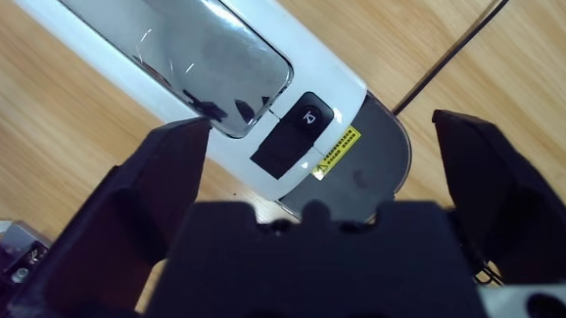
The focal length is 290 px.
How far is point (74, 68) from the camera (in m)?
0.337
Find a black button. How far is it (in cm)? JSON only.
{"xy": [309, 116], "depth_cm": 15.1}
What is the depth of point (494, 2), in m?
0.374
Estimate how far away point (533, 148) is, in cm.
40.7
